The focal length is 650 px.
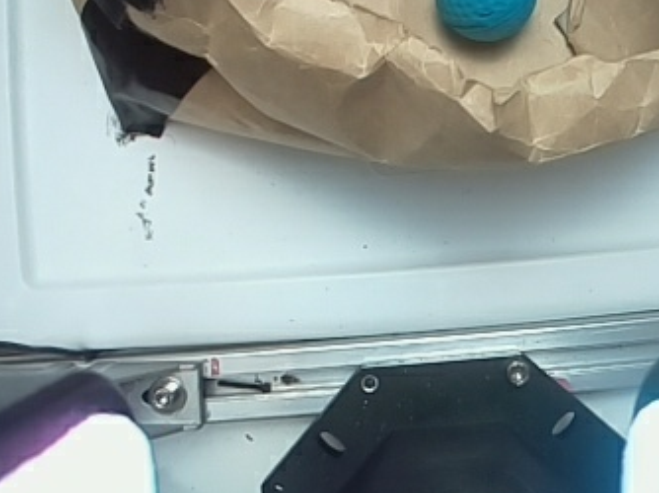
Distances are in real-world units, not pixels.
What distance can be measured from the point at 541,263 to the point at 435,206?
0.169 ft

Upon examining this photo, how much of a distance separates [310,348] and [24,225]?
0.442ft

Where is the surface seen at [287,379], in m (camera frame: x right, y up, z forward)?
(-0.018, -0.057, 0.286)

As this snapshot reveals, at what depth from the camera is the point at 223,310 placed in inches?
11.15

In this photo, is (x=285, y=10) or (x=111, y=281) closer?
(x=285, y=10)

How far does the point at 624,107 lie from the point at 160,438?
0.741ft

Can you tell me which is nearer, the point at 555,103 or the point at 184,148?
the point at 555,103

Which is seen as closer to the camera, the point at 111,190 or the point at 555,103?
the point at 555,103

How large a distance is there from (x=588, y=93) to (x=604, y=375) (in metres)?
0.145

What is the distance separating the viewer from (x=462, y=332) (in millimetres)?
280

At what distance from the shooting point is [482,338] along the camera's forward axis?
0.279 meters

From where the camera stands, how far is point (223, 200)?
0.281 meters

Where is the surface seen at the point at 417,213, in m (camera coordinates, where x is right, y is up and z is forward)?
(0.037, 0.014, 0.277)

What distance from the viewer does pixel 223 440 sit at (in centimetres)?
28.7

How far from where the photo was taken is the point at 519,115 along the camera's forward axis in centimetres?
18.0

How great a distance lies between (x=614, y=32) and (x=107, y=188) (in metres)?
0.229

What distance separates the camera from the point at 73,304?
0.938 ft

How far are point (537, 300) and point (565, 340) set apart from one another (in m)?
0.021

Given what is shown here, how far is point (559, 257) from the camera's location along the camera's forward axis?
275mm

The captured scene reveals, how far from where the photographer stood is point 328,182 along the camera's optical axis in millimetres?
279

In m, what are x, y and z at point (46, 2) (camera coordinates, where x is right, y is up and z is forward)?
(-0.126, 0.107, 0.280)
